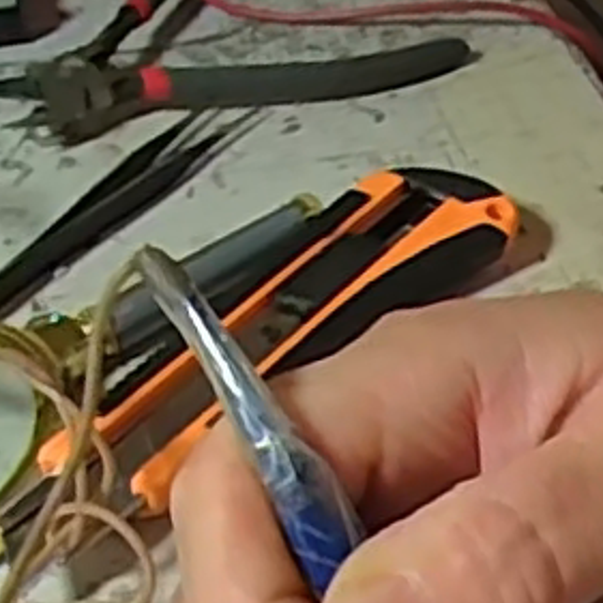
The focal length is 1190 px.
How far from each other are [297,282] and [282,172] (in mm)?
73

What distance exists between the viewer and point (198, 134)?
36.7 cm

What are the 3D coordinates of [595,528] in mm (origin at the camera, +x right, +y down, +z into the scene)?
(40, 31, 163)

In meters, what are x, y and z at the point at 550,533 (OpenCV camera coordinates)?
(0.034, 0.031, 0.161)

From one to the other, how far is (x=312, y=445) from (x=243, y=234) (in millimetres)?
149

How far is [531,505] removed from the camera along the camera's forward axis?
6.43 inches

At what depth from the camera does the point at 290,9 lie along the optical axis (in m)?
0.429

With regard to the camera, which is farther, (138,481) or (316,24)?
(316,24)

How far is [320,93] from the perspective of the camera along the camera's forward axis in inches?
15.02

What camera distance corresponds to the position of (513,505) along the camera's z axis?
0.536ft

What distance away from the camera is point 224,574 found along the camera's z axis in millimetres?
162

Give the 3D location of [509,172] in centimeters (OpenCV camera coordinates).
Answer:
(6.2, -3.8, 34.8)

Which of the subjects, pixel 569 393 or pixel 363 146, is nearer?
pixel 569 393

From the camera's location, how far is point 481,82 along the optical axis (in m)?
0.387

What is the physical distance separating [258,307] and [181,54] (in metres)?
0.156

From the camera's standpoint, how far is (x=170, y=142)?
0.359m

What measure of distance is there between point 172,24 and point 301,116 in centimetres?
7.3

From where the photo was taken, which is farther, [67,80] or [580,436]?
[67,80]

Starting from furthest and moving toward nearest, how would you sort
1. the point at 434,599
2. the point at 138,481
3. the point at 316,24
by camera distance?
the point at 316,24 > the point at 138,481 > the point at 434,599

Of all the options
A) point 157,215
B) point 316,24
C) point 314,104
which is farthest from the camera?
point 316,24

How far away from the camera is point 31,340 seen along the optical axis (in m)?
0.289
